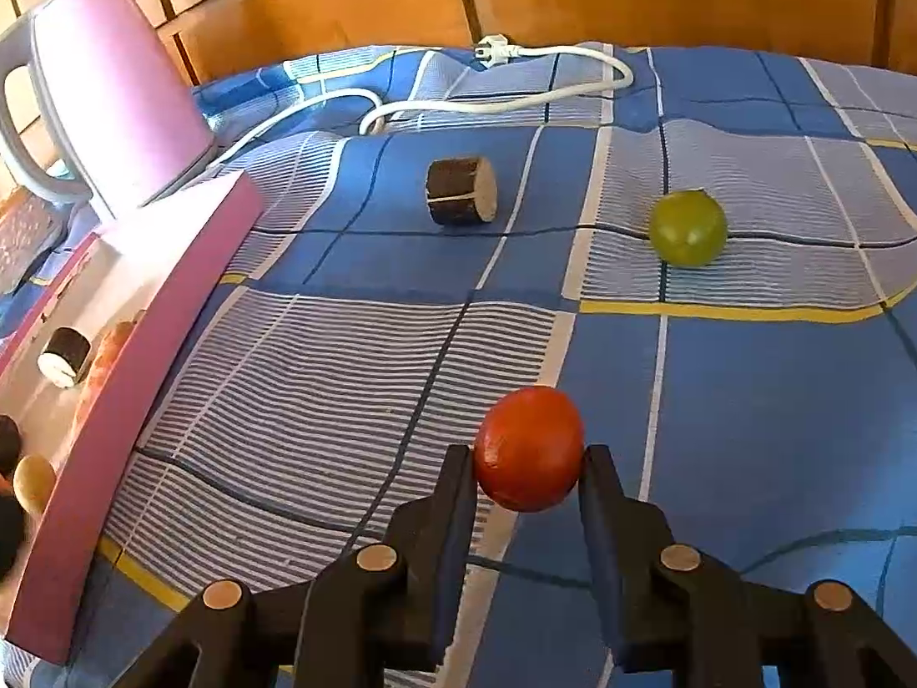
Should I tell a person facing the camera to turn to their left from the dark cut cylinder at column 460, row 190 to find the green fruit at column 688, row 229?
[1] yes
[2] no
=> [1]
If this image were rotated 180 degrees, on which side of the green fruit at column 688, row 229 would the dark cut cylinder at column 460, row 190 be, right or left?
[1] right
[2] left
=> [1]
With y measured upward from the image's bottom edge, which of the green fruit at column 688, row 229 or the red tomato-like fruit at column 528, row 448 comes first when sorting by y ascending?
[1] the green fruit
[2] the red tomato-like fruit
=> [2]
